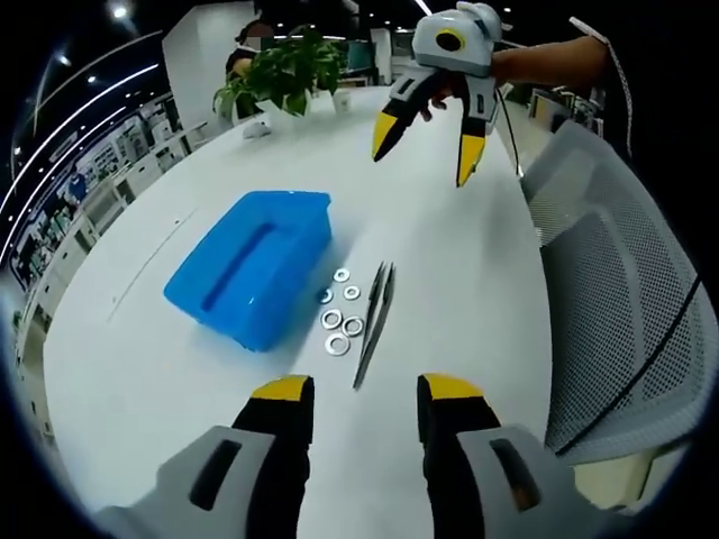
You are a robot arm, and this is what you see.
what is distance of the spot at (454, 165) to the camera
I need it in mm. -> 373 millimetres
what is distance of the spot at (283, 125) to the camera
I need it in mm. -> 641 millimetres
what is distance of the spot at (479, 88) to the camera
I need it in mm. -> 157 millimetres
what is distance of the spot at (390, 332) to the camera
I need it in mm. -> 189 millimetres
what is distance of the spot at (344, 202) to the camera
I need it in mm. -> 315 millimetres
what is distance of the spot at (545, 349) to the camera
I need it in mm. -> 157 millimetres
